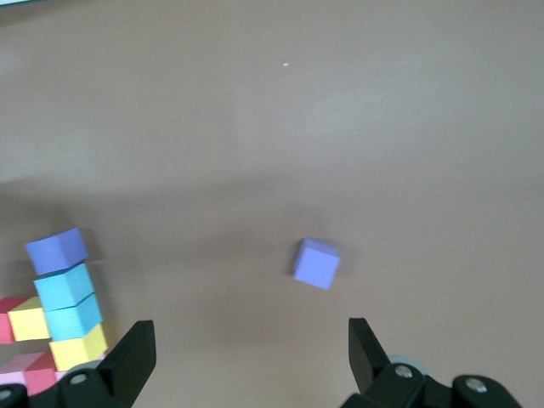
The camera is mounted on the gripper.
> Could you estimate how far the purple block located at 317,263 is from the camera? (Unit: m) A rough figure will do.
around 0.55 m
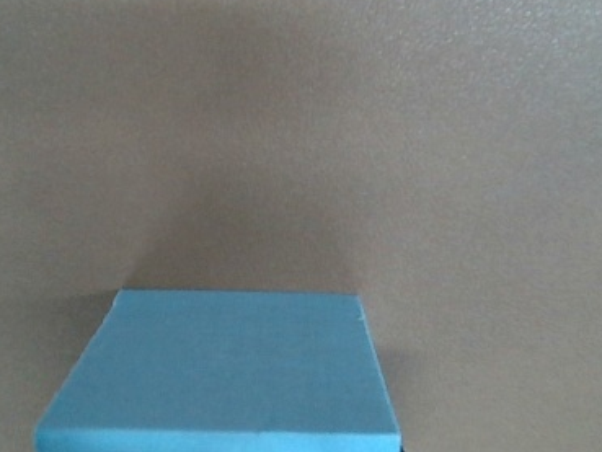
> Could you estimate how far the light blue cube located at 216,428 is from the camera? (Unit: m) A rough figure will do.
around 0.10 m
